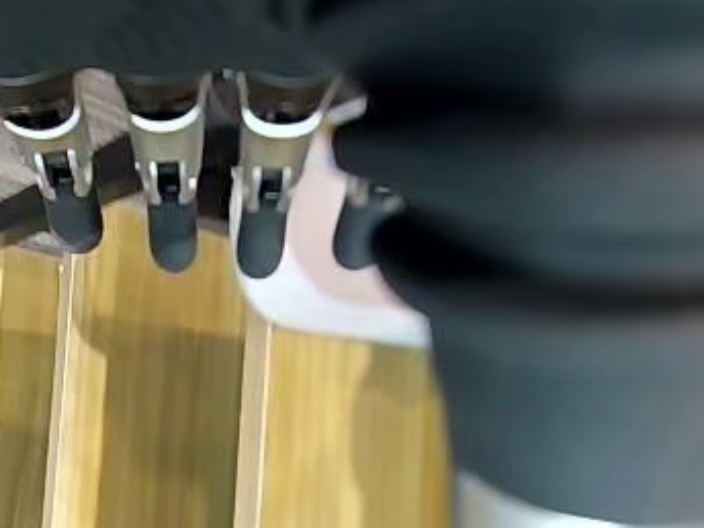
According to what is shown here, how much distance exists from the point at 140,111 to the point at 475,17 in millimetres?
109

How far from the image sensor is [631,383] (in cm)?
5.6

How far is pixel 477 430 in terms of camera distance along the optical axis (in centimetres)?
6.6

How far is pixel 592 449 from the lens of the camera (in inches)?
2.31

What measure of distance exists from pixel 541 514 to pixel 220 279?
1.387 ft

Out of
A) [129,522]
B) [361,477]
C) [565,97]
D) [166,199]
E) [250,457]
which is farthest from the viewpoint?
[129,522]

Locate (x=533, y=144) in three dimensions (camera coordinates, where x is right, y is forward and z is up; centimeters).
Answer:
(1.3, 5.0, 0.8)

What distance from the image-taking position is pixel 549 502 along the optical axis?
61 millimetres

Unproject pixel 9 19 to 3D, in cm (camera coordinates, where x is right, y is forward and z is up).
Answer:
(-4.2, 7.8, 3.0)

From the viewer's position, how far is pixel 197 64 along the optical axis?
8.7 centimetres

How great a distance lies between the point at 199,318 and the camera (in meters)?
0.452

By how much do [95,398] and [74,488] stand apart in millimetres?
58

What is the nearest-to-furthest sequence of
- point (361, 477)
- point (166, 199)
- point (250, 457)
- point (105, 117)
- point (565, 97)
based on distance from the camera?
point (565, 97) → point (166, 199) → point (250, 457) → point (361, 477) → point (105, 117)

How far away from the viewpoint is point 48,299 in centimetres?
53.5

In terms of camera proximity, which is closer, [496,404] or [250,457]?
[496,404]

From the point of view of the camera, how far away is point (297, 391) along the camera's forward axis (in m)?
0.272

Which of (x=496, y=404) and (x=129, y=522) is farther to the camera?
(x=129, y=522)

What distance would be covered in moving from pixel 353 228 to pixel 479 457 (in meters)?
0.086

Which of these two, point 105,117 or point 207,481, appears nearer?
point 207,481

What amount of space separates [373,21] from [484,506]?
0.049 m

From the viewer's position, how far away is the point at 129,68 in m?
0.087

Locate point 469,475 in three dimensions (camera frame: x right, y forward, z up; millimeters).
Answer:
(12, 67, -23)

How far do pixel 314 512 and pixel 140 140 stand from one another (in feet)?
0.615
